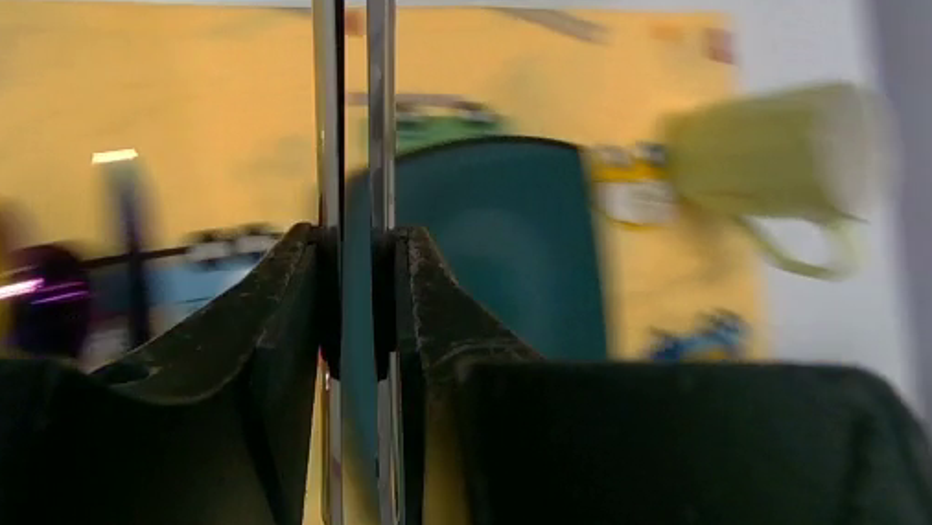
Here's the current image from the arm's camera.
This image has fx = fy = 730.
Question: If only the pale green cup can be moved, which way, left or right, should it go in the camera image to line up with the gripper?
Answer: left

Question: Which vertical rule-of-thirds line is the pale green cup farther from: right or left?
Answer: left

